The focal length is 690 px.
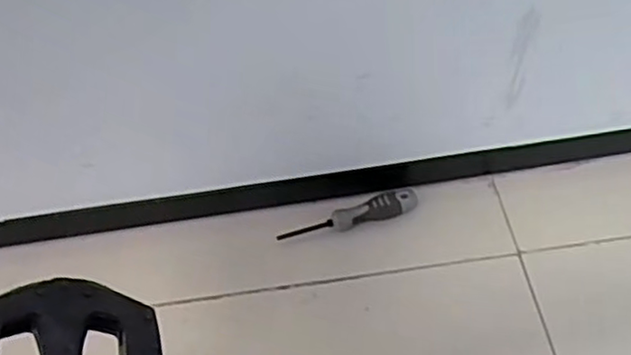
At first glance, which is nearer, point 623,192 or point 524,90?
point 524,90

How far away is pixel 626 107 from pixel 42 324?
0.776 m

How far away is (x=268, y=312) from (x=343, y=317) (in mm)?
94

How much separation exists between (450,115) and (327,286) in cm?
27.0

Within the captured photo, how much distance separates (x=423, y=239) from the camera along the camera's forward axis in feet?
2.932

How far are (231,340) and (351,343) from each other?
0.147 metres

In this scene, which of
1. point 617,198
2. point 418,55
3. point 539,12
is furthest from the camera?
point 617,198

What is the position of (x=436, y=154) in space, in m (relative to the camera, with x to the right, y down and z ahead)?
(0.160, -0.031, 0.912)

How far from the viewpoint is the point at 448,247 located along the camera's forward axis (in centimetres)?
88.9

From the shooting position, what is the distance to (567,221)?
0.929 m

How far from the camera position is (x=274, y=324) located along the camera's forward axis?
85.3 cm

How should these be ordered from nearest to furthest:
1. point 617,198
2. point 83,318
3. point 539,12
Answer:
point 83,318 < point 539,12 < point 617,198

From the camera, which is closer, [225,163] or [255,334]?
[255,334]

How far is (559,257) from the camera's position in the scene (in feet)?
2.822

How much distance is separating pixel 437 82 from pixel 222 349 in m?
0.424

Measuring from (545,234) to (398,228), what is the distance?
7.68 inches

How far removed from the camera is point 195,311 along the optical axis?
2.852ft

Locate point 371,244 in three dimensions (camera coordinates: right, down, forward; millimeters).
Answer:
(73, 87, 898)

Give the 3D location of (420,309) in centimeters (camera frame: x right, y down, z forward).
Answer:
(12.8, 16.1, 84.5)

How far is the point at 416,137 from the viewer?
0.905m

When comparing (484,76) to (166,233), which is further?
(166,233)

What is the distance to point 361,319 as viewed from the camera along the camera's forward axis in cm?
84.4

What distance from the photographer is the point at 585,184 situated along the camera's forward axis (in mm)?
957
